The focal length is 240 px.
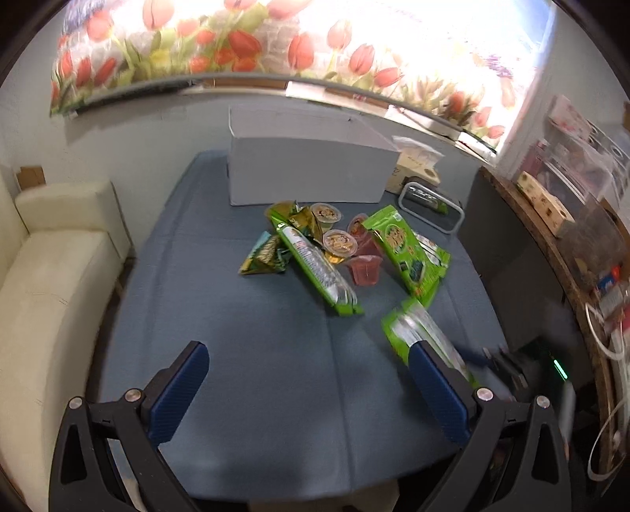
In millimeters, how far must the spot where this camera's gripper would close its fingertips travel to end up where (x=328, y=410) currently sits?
130

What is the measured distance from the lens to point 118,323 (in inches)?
8.22

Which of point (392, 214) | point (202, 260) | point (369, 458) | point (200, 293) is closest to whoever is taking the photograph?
point (369, 458)

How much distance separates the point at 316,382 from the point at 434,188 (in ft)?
1.39

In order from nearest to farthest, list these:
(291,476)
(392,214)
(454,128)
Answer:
1. (291,476)
2. (392,214)
3. (454,128)

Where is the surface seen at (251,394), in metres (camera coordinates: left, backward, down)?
(0.057, -0.205, 0.117)

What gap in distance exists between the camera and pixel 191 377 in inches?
3.45

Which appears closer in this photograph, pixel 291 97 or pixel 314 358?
pixel 314 358

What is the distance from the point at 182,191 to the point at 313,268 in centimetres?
29.3

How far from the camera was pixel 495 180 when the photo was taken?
0.56 metres

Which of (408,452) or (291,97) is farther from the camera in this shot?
(291,97)

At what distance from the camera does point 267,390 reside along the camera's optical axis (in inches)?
8.35

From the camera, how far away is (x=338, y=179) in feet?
1.27

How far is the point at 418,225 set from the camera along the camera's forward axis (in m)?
0.45

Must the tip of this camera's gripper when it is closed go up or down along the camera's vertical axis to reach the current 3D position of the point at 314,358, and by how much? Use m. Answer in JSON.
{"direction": "down", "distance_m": 0.056}

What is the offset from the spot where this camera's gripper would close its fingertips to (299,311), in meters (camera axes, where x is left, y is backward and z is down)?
(0.013, -0.144, 0.010)

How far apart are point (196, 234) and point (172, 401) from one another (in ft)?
0.93

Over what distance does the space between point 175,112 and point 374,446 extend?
0.77 meters

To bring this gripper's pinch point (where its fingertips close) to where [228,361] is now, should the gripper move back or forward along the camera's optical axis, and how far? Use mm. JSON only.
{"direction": "forward", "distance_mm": 90}

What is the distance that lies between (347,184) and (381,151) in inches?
3.33

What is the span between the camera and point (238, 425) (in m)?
0.18

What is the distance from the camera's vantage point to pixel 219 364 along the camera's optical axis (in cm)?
21.6

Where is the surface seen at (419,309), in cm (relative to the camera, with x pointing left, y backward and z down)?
(-11.8, -24.3, 4.1)

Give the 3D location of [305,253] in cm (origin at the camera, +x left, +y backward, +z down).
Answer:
(0.6, -25.9, -2.0)

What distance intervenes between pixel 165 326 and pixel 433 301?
356mm

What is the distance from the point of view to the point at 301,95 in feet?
1.65

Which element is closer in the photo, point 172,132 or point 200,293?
point 200,293
